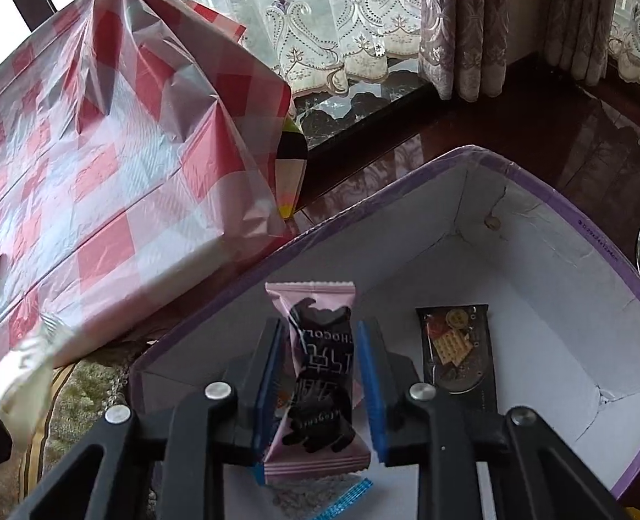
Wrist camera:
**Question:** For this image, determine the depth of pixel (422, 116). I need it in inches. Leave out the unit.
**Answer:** 42.5

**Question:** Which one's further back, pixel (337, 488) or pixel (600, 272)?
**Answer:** pixel (337, 488)

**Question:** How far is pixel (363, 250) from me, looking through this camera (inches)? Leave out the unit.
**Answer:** 10.0

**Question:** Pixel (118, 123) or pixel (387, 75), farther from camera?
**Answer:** pixel (387, 75)

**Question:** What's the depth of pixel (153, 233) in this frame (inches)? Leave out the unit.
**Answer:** 8.2

